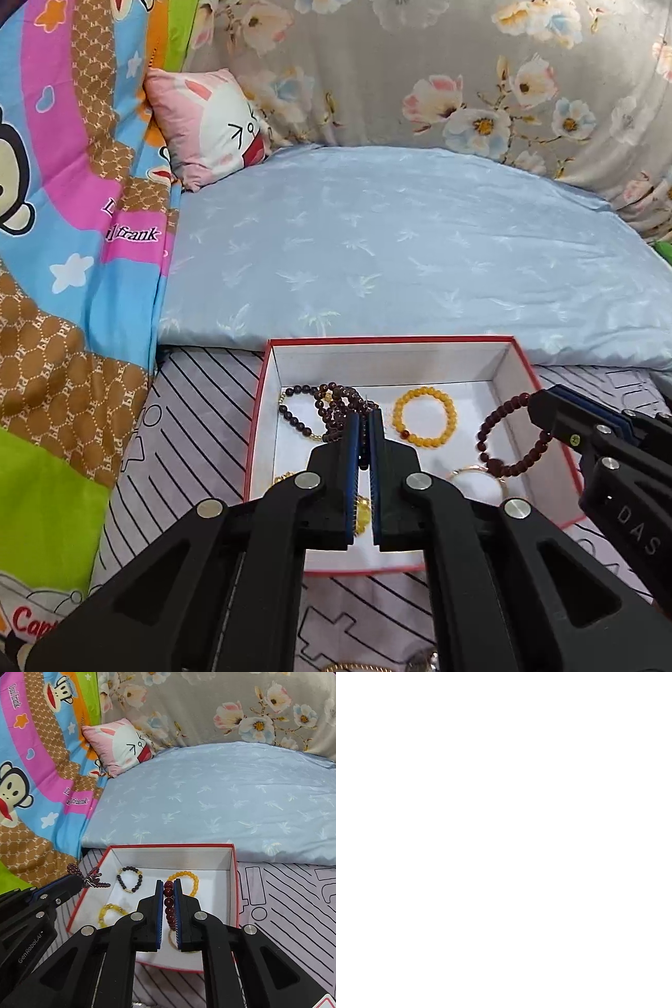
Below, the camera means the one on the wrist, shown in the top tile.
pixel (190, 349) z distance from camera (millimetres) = 342
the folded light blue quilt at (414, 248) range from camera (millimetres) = 440
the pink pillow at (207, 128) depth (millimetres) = 593
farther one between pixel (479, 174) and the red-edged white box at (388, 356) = pixel (479, 174)
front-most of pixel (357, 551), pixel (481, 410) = pixel (357, 551)
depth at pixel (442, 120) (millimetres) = 767
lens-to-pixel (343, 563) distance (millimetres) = 187
